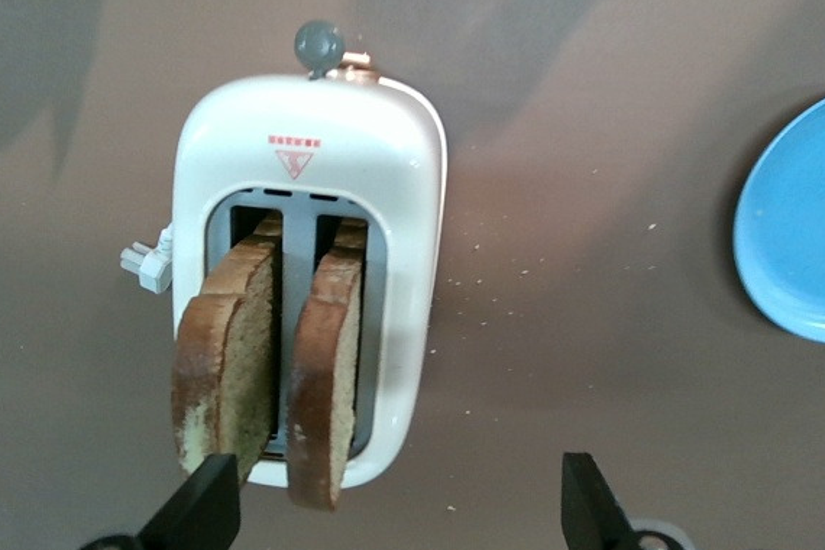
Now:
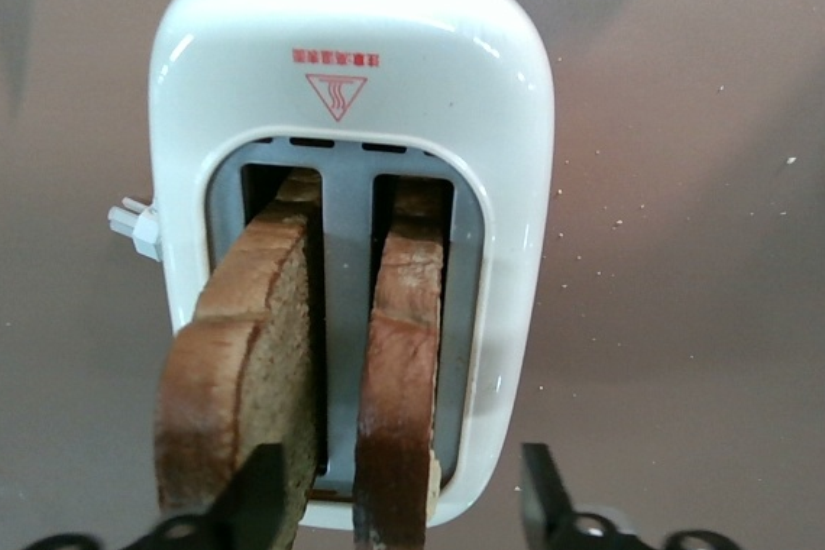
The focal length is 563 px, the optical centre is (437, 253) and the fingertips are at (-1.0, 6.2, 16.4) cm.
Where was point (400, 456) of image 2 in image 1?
[315, 374]
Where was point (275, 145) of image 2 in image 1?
[254, 194]
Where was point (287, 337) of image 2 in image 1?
[256, 319]
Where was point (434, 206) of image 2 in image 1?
[362, 241]
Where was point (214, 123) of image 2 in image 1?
[216, 178]
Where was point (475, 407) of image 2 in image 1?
[384, 382]
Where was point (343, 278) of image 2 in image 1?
[294, 285]
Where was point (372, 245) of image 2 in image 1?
[314, 262]
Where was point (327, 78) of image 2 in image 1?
[289, 153]
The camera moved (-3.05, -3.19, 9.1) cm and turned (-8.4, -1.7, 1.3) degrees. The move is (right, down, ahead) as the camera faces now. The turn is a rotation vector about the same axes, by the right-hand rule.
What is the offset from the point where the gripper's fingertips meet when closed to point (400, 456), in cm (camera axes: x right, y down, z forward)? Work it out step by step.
In image 1: (315, 374)
Lens distortion: small
With the camera's turn undone = (315, 374) rotated by (8.4, 1.7, -1.3) degrees = (336, 292)
Parallax in y = 292 - 456 = -164 px
Pixels from centre = 292 - 253 = 39 px
Depth = (focal length * move down - pixels from centre * move ahead) / parallax = (563 * (-3.19) - 39 * 9.1) / (-164) = (-1795.97 - 354.9) / (-164) = -2150.87 / (-164) = 13.1 cm
Right of the camera = (x - centre x) * depth / focal length = (400 - 437) * 13.1 / 563 = -0.9 cm
Down from the camera = (y - centre y) * depth / focal length = (456 - 253) * 13.1 / 563 = 4.7 cm
From the fingertips = (right, down, depth) - fingertips = (-0.9, 4.7, 13.1) - (-1.0, 6.2, 16.4) = (0.1, -1.5, -3.3) cm
Between the fingers? maybe
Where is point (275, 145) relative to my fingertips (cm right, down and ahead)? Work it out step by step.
In image 1: (254, 194)
Lens distortion: small
With the camera's turn undone = (254, 194) rotated by (8.4, 1.7, -1.3) degrees = (266, 114)
Parallax in y = 114 - 145 = -31 px
Pixels from centre = 114 - 253 = -139 px
Depth = (focal length * move down - pixels from centre * move ahead) / parallax = (563 * (-3.19) - (-139) * 9.1) / (-31) = (-1795.97 - (-1264.9)) / (-31) = -531.07 / (-31) = 17.1 cm
Right of the camera = (x - centre x) * depth / focal length = (275 - 437) * 17.1 / 563 = -4.9 cm
Down from the camera = (y - centre y) * depth / focal length = (145 - 253) * 17.1 / 563 = -3.3 cm
From the fingertips = (right, down, depth) - fingertips = (-4.9, -3.3, 17.1) - (-1.0, 6.2, 16.4) = (-3.9, -9.5, 0.7) cm
Between the fingers? no
